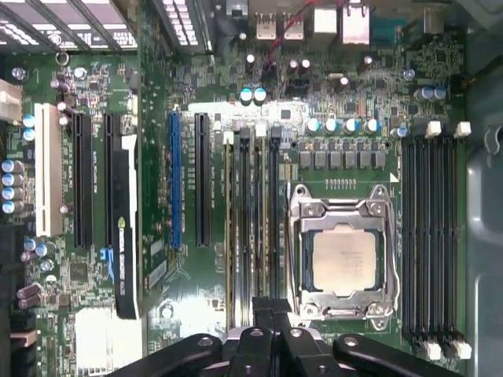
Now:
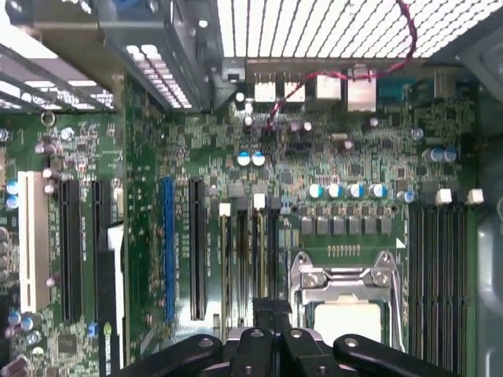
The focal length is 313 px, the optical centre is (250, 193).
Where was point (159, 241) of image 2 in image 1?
[167, 165]
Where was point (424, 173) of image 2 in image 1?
[416, 112]
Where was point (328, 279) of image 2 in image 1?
[325, 209]
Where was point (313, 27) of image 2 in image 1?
out of view
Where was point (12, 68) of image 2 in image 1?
out of view
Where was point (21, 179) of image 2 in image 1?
[37, 111]
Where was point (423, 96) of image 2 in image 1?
[414, 37]
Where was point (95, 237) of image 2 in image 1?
[106, 168]
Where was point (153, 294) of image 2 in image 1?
[161, 210]
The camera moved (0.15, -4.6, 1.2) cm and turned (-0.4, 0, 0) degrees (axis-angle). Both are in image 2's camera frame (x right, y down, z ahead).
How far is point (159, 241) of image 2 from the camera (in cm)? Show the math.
In image 1: (167, 165)
Lens distortion: small
Corrected for the turn = (167, 165) rotated by (0.4, 0, 0) degrees = (167, 163)
Disparity in y = 163 - 241 = -78 px
Pixels from centre = 163 - 193 = -30 px
Depth = (focal length × move down - pixels from centre × move ahead) / disparity = (313 × (-4.6) - (-30) × 1.2) / (-78) = (-1439.8 - (-36)) / (-78) = -1403.8 / (-78) = 18.0 cm
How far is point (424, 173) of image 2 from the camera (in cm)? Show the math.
In image 1: (416, 112)
Lens distortion: small
Corrected for the turn = (416, 112) rotated by (0.4, 0, 0) degrees = (416, 110)
Disparity in y = 110 - 173 = -63 px
Pixels from centre = 110 - 193 = -83 px
Depth = (focal length × move down - pixels from centre × move ahead) / disparity = (313 × (-4.6) - (-83) × 1.2) / (-63) = (-1439.8 - (-99.6)) / (-63) = -1340.2 / (-63) = 21.3 cm
